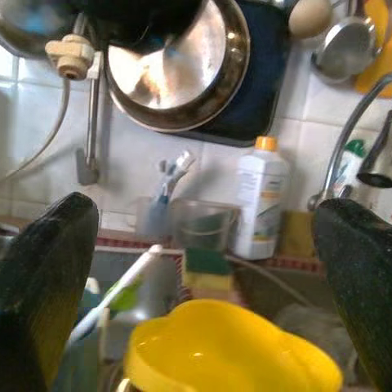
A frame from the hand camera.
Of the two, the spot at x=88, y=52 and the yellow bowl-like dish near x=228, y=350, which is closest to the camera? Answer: yellow bowl-like dish near x=228, y=350
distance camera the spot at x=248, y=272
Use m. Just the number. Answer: 0.613
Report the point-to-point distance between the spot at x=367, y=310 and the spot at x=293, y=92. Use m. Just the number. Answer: 0.668
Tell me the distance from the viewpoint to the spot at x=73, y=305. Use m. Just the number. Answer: 0.082
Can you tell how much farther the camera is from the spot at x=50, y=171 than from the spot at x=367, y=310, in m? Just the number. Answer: 0.584
